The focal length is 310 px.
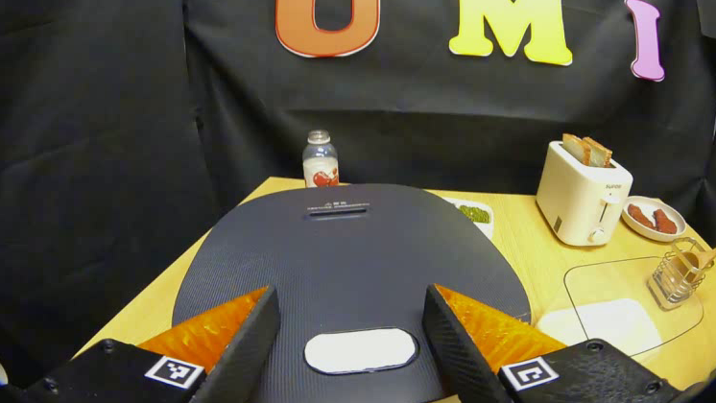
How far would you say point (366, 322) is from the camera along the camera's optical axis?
0.135 metres

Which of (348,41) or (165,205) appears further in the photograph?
(165,205)

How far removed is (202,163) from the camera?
2.673ft

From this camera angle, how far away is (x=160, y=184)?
71.3cm

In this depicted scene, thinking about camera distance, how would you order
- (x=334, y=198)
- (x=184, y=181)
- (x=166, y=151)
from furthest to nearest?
(x=184, y=181) > (x=166, y=151) > (x=334, y=198)

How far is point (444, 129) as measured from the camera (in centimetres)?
72.1

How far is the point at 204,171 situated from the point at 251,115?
240mm

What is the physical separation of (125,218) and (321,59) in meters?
0.701

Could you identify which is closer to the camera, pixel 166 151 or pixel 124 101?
pixel 124 101

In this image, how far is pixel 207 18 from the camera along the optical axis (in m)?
0.626

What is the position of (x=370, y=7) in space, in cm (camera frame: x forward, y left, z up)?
(60.1, -3.0, 53.4)

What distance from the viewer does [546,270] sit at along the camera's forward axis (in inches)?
16.31

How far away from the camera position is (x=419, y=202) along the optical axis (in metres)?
0.240

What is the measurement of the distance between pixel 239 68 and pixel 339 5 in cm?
32.7

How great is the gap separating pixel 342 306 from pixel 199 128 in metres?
0.828

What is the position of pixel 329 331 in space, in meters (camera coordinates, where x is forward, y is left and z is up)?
(0.129, 0.013, -0.069)

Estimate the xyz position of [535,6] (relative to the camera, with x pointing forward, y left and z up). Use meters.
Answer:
(0.527, -0.460, 0.555)

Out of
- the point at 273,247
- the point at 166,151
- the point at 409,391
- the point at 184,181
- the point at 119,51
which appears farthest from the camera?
the point at 184,181

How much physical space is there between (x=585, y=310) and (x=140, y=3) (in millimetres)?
1145

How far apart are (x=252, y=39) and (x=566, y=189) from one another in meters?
0.829

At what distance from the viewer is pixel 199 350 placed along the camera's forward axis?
0.084 meters

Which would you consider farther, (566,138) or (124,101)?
(124,101)

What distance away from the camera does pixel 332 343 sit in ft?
0.398
